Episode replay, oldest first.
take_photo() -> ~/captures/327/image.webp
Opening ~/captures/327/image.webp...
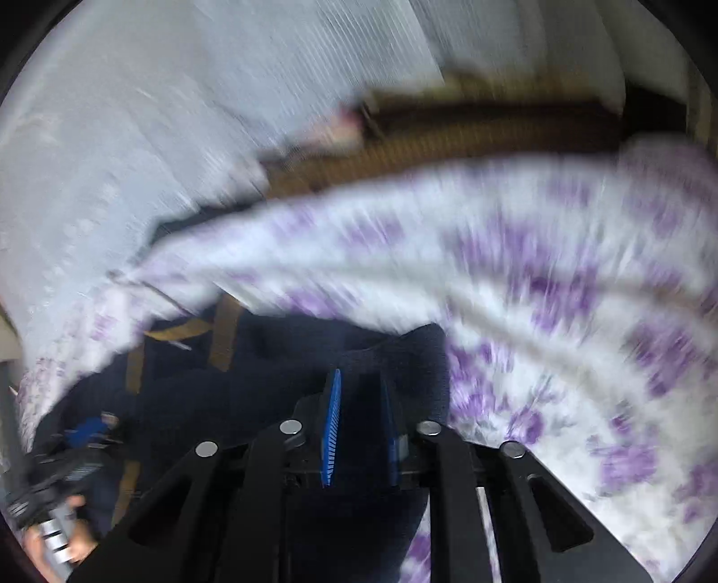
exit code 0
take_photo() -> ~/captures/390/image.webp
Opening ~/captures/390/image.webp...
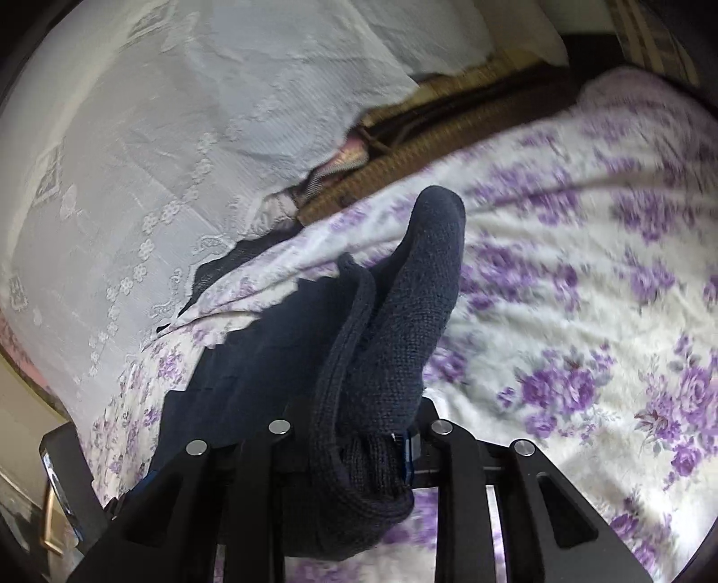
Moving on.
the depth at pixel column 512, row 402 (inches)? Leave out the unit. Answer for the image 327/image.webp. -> 4.5
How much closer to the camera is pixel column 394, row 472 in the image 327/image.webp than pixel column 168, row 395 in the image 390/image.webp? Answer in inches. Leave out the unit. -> 8.7
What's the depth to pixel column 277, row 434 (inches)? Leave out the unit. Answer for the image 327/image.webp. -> 2.8
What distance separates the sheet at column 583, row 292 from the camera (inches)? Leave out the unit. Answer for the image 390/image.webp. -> 4.9
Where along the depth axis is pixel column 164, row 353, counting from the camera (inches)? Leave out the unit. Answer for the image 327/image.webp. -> 8.2
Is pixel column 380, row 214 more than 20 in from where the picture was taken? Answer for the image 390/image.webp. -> no
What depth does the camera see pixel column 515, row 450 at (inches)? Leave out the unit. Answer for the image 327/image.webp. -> 2.4
